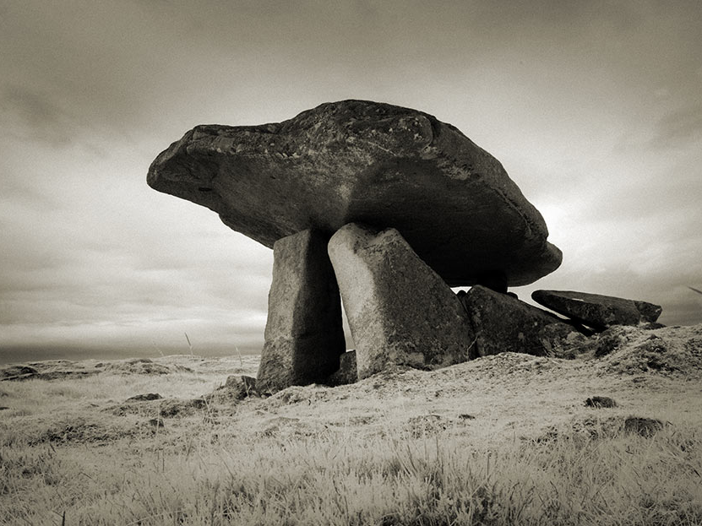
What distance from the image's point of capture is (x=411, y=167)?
6.31 meters

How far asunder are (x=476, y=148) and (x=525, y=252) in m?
3.26

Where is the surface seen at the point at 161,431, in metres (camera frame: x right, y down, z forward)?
(-1.79, 1.59, 4.65)

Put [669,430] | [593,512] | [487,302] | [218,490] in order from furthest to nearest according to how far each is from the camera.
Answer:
[487,302]
[669,430]
[218,490]
[593,512]

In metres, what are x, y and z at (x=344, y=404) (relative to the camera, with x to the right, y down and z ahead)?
(-0.06, 1.39, 4.78)

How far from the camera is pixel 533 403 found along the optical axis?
3.99 metres

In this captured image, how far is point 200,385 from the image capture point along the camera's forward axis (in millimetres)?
11438

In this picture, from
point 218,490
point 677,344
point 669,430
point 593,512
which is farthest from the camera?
point 677,344

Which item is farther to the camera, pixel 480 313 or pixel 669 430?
pixel 480 313

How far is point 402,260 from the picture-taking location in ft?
22.4

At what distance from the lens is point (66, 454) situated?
154 inches

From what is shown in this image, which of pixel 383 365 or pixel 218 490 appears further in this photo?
pixel 383 365

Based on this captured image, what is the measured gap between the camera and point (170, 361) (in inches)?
703

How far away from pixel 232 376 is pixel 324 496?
223 inches

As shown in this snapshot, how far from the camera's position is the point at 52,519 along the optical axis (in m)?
2.13

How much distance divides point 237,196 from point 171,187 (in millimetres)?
1061

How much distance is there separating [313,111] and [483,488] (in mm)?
5571

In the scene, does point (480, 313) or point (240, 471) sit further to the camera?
point (480, 313)

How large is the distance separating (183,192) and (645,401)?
6977 mm

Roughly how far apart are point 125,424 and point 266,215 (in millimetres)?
4111

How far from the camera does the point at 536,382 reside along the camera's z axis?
190 inches

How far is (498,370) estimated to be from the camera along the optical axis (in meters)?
5.31

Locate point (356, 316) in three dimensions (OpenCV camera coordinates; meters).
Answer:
(0.07, 0.74, 6.83)
